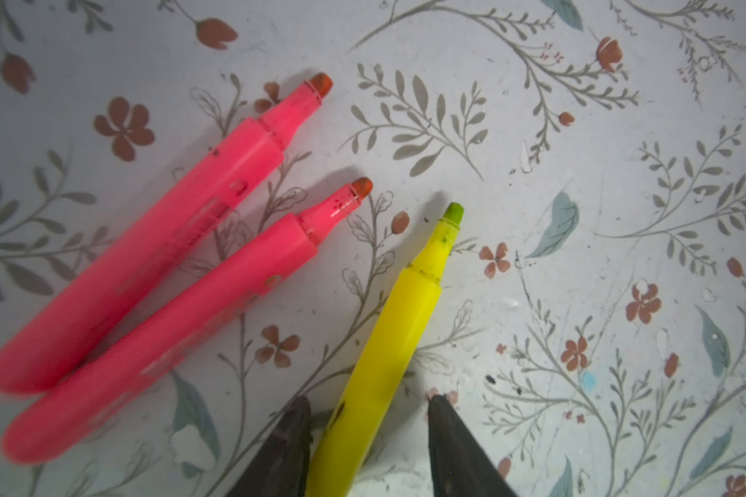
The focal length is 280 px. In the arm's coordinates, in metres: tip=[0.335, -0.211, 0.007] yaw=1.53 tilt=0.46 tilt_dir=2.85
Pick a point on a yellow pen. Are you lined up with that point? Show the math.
Yellow pen: pixel (361, 408)
Where the gripper would land: (371, 414)
Gap right in the picture ≈ -0.003 m
Gap up in the picture ≈ 0.006 m
Picture right, in the arm's axes = (cos(yaw), sin(yaw)) = (cos(1.53), sin(1.53)) = (0.041, 0.999)
Picture up, in the arm's axes = (-sin(yaw), cos(yaw)) = (-0.999, 0.041)
Move = gap right * picture right + gap up * picture up = -0.003 * (0.041, 0.999) + 0.006 * (-0.999, 0.041) = (-0.006, -0.003) m
New position = tip + move = (0.335, -0.211) + (-0.006, -0.003) = (0.329, -0.214) m
Length of the move = sqrt((-0.006)^2 + (-0.003)^2) = 0.007 m
Lined up (within 0.02 m)? 0.007 < 0.02, so yes
